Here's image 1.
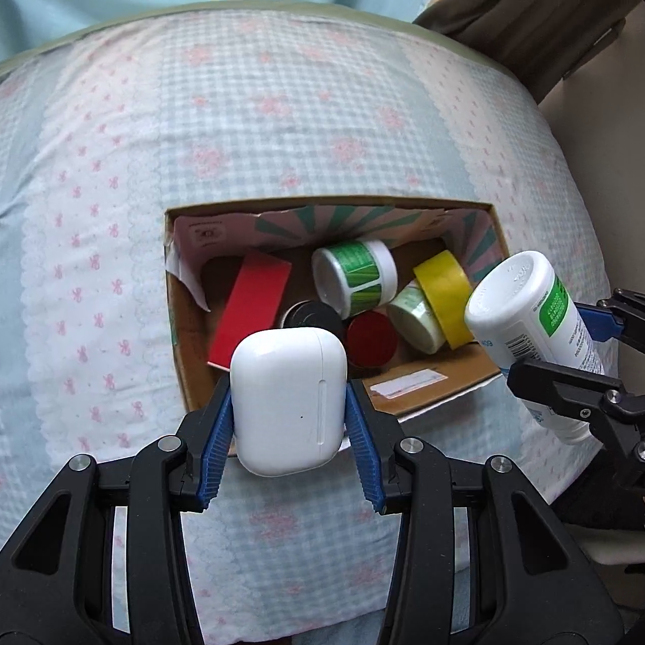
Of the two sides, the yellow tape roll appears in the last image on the right.
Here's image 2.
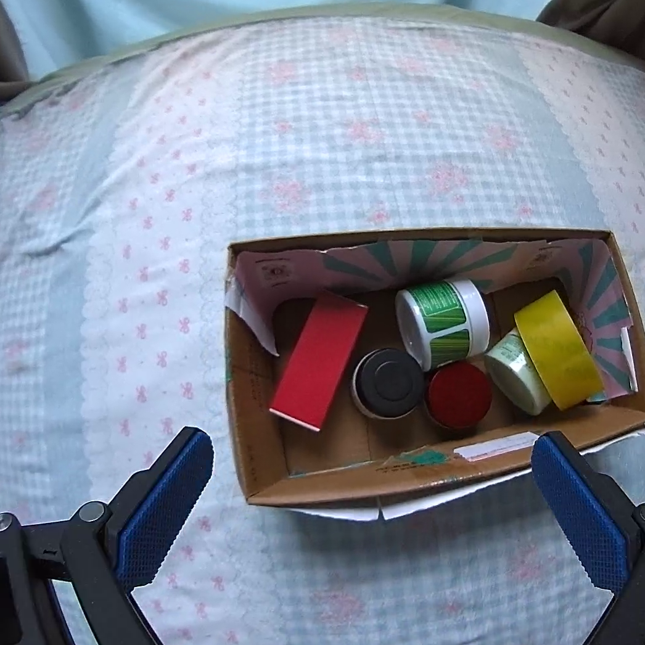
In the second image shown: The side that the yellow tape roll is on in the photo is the right.
